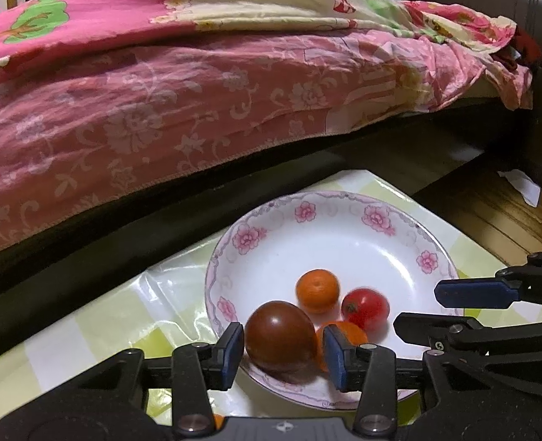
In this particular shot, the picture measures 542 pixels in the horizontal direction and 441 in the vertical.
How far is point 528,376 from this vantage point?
0.07 m

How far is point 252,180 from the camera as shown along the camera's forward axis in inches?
10.88

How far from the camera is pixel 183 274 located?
0.785ft

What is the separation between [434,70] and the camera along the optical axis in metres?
0.38

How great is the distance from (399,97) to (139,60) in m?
0.32

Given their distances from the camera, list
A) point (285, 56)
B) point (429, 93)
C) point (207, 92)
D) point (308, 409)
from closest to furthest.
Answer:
point (308, 409) → point (207, 92) → point (285, 56) → point (429, 93)

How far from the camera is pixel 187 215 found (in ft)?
0.83

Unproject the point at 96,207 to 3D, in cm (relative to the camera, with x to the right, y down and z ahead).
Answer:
(-13.4, -1.3, 21.1)

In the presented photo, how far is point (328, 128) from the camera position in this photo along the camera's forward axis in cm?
30.3

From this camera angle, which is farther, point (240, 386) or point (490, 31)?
point (490, 31)

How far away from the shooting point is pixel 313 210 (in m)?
0.27

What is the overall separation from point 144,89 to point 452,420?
0.25 meters

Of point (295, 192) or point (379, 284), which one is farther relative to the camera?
point (295, 192)

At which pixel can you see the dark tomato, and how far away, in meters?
(280, 336), 0.150 meters

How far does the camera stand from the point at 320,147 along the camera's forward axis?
31.3 centimetres

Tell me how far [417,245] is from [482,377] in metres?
0.18

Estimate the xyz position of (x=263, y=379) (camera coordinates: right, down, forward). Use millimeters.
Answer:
(-5, 86, 152)

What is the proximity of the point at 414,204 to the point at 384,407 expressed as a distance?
28.3cm
